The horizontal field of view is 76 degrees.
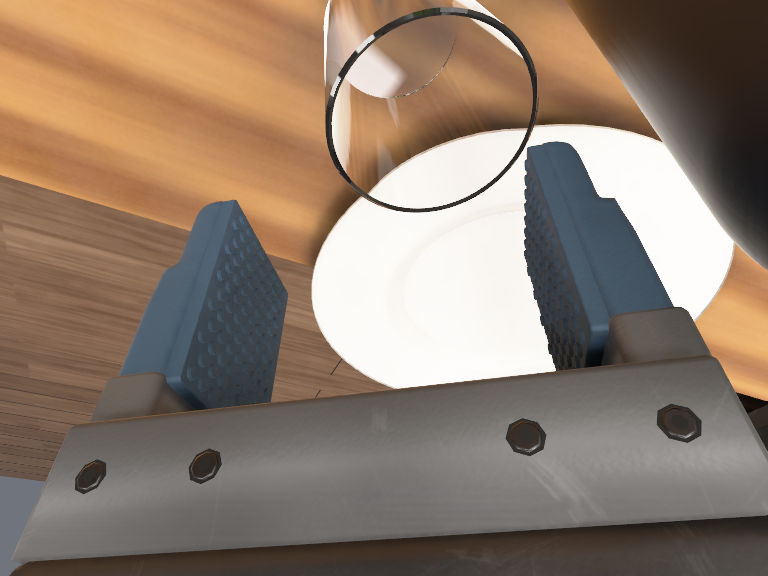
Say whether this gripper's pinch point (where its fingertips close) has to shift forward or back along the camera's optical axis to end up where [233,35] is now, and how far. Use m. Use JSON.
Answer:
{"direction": "forward", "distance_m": 0.096}

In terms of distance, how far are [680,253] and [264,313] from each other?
0.938ft

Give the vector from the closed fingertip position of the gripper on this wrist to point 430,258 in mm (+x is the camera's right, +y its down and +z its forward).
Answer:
(30, -5, 199)

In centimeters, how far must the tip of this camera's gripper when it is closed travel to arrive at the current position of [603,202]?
5.5

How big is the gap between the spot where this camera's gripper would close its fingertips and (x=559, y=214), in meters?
0.05

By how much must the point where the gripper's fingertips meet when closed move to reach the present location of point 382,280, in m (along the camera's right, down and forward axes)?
(-0.003, 0.010, 0.200)

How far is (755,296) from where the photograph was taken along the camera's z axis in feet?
1.20

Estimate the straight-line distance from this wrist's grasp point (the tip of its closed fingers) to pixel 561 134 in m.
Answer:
0.16

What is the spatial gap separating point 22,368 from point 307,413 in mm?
2564

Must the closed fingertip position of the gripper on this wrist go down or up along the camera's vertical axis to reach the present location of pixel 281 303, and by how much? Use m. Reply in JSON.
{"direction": "down", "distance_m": 0.020}

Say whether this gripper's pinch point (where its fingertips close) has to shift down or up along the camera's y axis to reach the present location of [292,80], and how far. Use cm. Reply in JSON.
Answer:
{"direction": "up", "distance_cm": 8.8}

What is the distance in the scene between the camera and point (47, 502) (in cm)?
6.9

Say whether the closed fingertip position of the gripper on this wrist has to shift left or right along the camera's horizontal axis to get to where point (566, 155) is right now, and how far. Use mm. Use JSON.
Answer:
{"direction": "right", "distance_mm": 38}

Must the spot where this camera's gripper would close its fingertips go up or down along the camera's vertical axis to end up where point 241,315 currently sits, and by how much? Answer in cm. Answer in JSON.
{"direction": "down", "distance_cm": 2.2}

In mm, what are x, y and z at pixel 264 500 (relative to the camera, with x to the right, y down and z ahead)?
(-15, 27, 62)

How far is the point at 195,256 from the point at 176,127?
0.610ft

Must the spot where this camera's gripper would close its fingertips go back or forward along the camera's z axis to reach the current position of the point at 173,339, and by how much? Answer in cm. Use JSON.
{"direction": "back", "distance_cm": 3.7}

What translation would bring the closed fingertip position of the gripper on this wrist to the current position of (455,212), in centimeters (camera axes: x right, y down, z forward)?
(4.0, -2.9, 15.6)

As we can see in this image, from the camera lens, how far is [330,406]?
69mm

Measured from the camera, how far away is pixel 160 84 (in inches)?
9.62
